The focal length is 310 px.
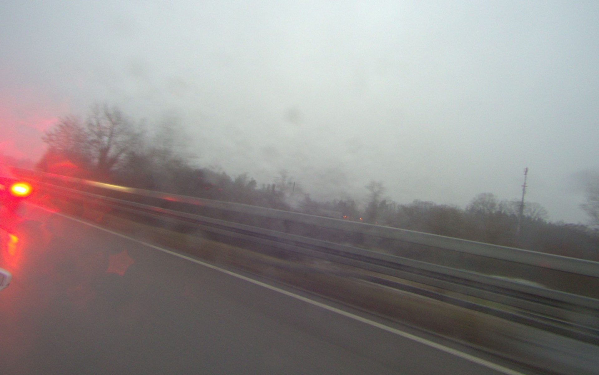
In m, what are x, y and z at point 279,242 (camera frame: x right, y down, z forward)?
(-0.42, 0.86, 6.00)

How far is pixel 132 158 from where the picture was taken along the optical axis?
70.1ft

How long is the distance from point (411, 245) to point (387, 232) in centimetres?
45

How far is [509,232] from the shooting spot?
28871 mm

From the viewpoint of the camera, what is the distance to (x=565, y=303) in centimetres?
3473

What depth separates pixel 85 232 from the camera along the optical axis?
7.52 m

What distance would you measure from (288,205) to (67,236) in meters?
6.07

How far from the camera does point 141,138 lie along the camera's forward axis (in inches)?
1174

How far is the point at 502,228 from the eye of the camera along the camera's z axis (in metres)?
27.4

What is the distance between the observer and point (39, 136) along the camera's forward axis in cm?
799

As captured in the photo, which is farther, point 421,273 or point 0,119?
point 421,273

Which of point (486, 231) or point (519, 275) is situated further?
point (486, 231)

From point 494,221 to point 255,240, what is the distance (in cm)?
2971

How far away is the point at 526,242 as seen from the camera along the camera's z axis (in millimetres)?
4079

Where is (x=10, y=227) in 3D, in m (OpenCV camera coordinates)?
(-7.07, 0.73, 7.50)

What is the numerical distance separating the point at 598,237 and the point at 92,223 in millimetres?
48583

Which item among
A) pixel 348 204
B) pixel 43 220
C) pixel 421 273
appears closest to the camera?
pixel 43 220

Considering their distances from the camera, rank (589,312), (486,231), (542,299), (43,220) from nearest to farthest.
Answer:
(43,220) → (486,231) → (589,312) → (542,299)

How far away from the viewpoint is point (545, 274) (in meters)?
4.05

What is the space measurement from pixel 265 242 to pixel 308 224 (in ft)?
3.20

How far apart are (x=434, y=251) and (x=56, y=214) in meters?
11.0

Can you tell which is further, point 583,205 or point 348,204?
point 583,205

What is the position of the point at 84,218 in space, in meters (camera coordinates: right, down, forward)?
(-6.51, 0.64, 9.24)
